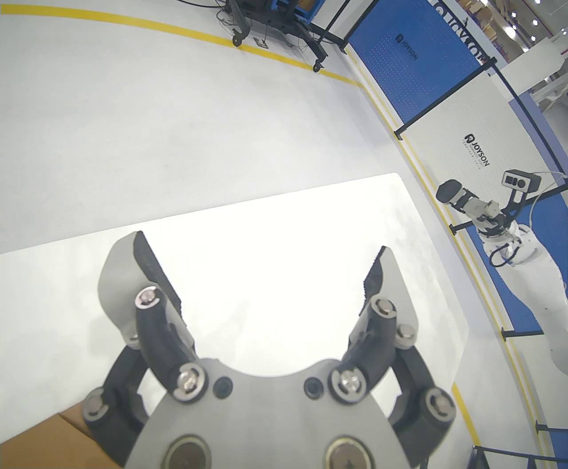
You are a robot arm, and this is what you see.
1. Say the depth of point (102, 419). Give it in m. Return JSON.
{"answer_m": 0.06}
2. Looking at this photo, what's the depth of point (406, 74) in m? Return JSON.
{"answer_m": 2.47}
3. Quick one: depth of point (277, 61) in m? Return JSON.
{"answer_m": 1.82}
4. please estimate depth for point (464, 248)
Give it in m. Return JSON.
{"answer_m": 2.55}
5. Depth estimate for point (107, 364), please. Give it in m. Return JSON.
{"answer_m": 0.19}
